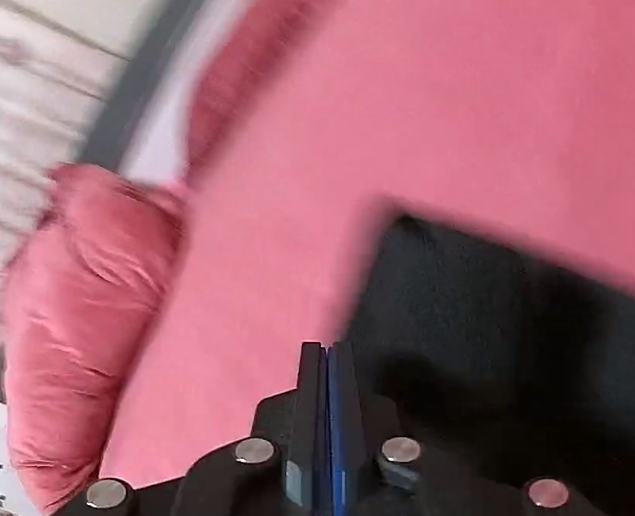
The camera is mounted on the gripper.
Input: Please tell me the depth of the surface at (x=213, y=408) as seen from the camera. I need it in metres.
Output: 0.507 m
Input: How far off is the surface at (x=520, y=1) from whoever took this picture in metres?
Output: 0.305 m
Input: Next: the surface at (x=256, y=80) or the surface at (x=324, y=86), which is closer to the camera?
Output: the surface at (x=324, y=86)
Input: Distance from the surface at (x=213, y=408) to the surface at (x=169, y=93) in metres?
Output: 1.526 m
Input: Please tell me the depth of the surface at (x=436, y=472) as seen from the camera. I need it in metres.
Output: 0.076 m
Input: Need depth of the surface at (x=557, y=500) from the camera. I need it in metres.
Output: 0.064 m
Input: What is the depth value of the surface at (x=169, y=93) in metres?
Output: 1.714 m
